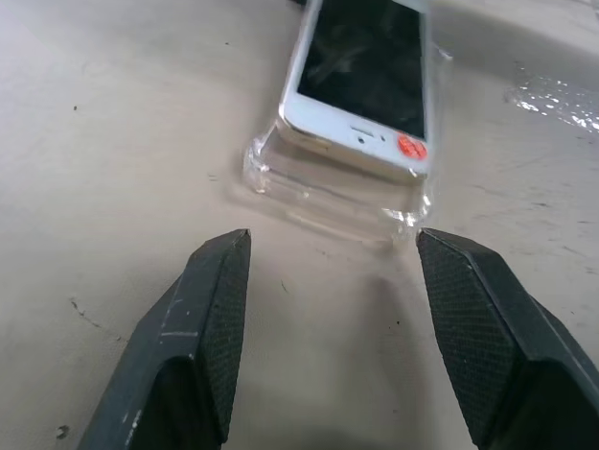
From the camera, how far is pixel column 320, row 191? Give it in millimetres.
It's roughly 119mm from the lens.

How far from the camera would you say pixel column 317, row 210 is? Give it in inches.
5in, roughly.

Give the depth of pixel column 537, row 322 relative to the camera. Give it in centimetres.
I'd estimate 6cm.

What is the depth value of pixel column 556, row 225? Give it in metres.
Its depth is about 0.13m.

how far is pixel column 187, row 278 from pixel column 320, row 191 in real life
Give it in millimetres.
approx 55mm

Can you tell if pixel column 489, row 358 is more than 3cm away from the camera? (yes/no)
Yes.

